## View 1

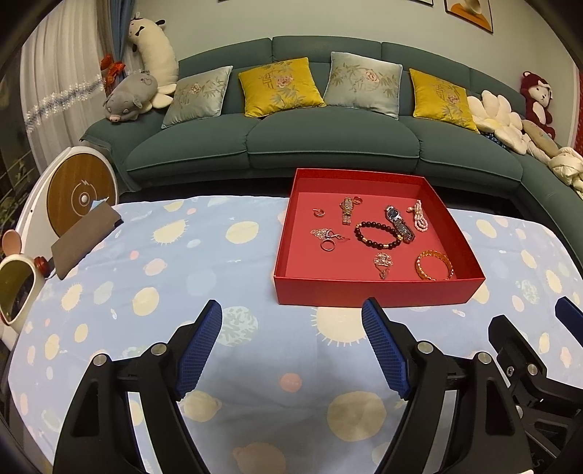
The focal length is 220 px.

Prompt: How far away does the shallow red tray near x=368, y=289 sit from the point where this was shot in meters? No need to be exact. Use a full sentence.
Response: The picture puts the shallow red tray near x=368, y=289 at a depth of 0.21 meters.

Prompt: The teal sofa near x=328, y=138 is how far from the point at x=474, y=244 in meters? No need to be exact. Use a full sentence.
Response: Measured in 3D, the distance from the point at x=474, y=244 to the teal sofa near x=328, y=138 is 0.66 meters.

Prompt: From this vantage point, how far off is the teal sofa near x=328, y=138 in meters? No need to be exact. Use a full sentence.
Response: Along the camera's viewing axis, the teal sofa near x=328, y=138 is 0.78 meters out.

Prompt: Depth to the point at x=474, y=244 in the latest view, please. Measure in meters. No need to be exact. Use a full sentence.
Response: The point at x=474, y=244 in the latest view sits 0.29 meters from the camera.

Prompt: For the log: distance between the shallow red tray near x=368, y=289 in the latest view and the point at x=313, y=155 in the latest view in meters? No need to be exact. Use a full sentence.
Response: The distance from the shallow red tray near x=368, y=289 in the latest view to the point at x=313, y=155 in the latest view is 0.71 meters.

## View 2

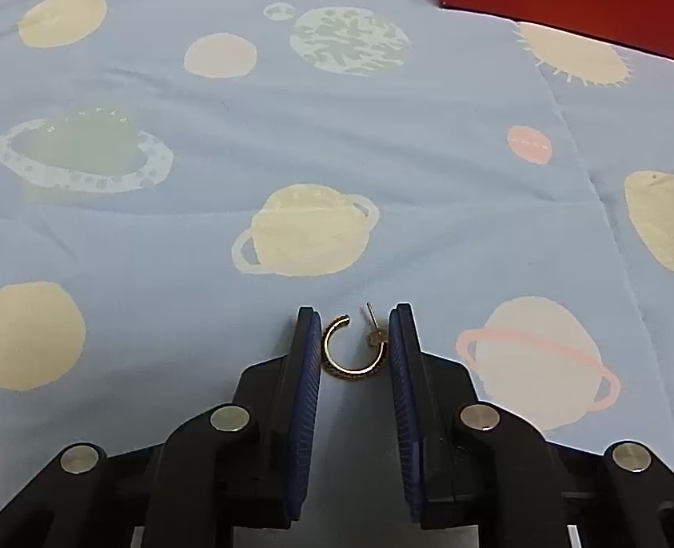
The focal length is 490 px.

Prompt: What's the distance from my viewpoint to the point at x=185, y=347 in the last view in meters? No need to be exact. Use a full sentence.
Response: The distance between the lens and the point at x=185, y=347 in the last view is 0.13 meters.

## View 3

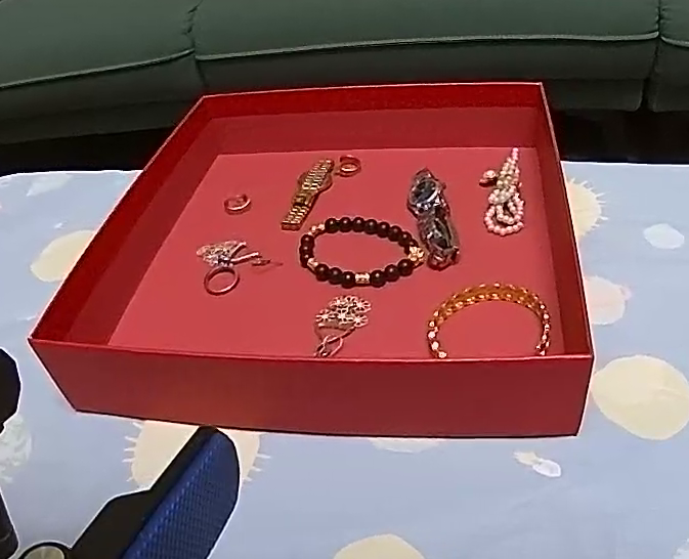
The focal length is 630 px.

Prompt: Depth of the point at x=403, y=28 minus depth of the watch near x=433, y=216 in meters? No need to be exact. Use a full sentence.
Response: Behind the watch near x=433, y=216, at a greater camera distance, sits the point at x=403, y=28, by 0.48 meters.

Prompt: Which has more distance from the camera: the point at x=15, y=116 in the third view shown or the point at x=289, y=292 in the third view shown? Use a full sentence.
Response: For the point at x=289, y=292 in the third view shown versus the point at x=15, y=116 in the third view shown, the deeper object is the point at x=15, y=116 in the third view shown.

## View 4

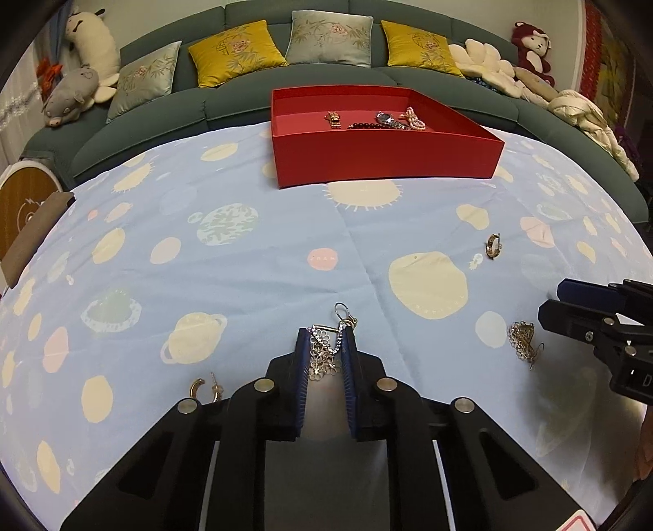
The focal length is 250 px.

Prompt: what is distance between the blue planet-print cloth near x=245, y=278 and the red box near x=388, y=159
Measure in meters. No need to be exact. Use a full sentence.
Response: In the real scene, the blue planet-print cloth near x=245, y=278 and the red box near x=388, y=159 are separated by 0.16 meters, point to point.

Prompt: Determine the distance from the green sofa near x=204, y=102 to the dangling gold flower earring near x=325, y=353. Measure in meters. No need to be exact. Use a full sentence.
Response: The Euclidean distance from the green sofa near x=204, y=102 to the dangling gold flower earring near x=325, y=353 measures 0.94 meters.

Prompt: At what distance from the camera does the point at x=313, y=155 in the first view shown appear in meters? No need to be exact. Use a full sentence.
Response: Measured from the camera, the point at x=313, y=155 in the first view shown is 0.80 meters away.

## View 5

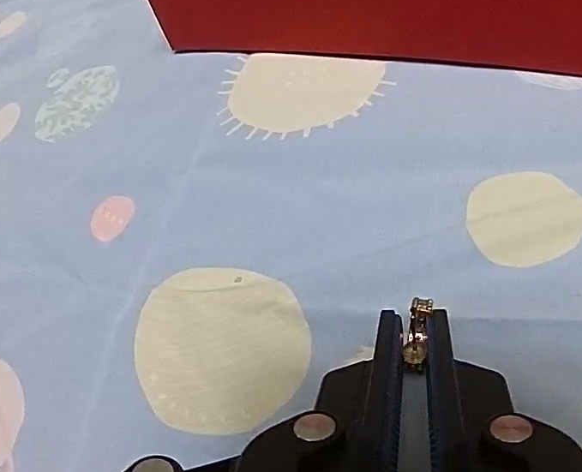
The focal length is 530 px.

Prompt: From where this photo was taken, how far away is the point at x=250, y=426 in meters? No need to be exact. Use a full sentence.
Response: The scene depth at the point at x=250, y=426 is 0.13 meters.

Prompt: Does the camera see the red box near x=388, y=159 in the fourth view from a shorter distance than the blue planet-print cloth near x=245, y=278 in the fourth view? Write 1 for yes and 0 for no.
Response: 0

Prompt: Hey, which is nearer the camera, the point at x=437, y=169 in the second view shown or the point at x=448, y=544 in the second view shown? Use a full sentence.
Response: Comparing the point at x=437, y=169 in the second view shown and the point at x=448, y=544 in the second view shown, the smaller distance from the camera belongs to the point at x=448, y=544 in the second view shown.

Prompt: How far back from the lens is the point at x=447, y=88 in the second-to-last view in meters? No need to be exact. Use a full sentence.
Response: The range from the camera to the point at x=447, y=88 in the second-to-last view is 0.74 meters.

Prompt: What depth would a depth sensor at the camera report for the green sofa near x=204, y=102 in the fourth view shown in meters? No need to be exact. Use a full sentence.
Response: Judging by eye, the green sofa near x=204, y=102 in the fourth view shown is 0.66 meters from the camera.

